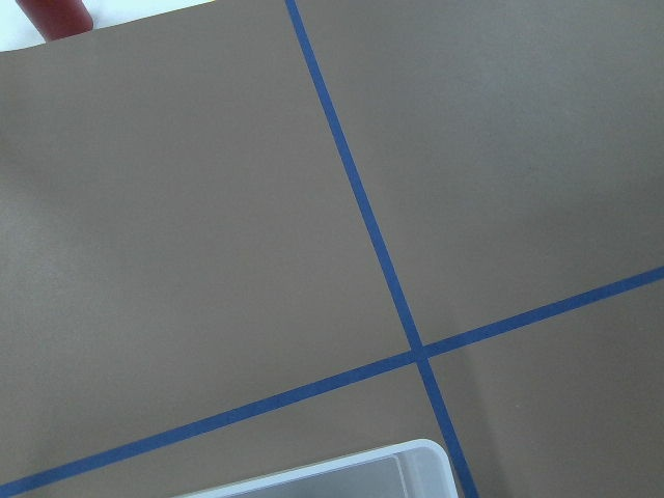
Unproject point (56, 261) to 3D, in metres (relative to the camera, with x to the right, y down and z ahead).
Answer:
(-0.237, 0.009, 0.414)

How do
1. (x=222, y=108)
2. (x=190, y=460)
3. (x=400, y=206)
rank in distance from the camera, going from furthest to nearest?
(x=222, y=108)
(x=400, y=206)
(x=190, y=460)

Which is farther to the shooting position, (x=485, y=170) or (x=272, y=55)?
(x=272, y=55)

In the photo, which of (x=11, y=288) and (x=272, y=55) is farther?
(x=272, y=55)

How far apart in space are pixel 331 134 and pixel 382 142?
0.159 ft

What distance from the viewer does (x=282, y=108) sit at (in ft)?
1.517

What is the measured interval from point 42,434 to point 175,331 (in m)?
0.124

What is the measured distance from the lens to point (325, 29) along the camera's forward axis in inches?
19.36

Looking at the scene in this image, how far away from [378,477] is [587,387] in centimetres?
18.1

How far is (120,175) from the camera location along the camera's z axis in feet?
1.441

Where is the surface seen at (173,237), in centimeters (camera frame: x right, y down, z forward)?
(-13.8, -1.3, 42.1)

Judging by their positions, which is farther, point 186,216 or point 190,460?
point 186,216

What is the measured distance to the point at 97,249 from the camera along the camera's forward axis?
0.417 meters

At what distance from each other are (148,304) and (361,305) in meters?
0.177

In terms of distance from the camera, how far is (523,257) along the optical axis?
0.417 m

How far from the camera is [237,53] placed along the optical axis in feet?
1.581

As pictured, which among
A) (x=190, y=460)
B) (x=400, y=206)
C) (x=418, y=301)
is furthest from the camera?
(x=400, y=206)

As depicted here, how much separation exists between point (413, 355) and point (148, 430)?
0.215 m

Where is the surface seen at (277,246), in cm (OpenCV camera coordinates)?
(-4.8, -0.5, 41.9)

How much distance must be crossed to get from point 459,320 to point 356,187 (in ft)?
0.482

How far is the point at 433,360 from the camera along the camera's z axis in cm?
39.0

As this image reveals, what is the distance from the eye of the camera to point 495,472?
1.193 ft

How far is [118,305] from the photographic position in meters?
0.402
